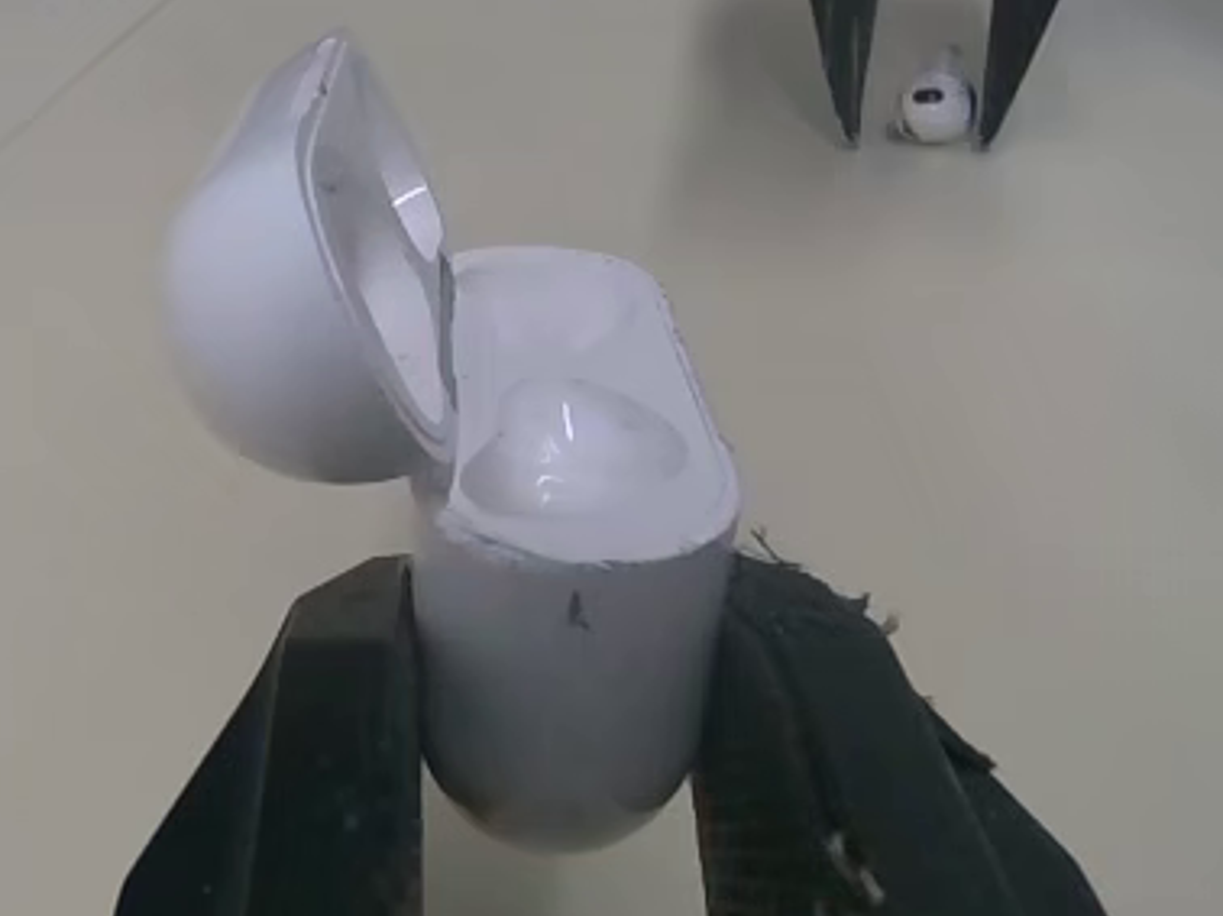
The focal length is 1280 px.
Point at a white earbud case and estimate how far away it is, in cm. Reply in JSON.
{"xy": [516, 383], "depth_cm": 8.6}
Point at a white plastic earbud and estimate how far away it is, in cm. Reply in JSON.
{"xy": [939, 108], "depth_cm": 28.9}
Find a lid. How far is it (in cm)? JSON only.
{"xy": [305, 254], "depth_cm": 7.4}
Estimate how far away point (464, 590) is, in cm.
7.7
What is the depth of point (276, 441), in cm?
8.1
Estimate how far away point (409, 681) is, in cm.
7.6
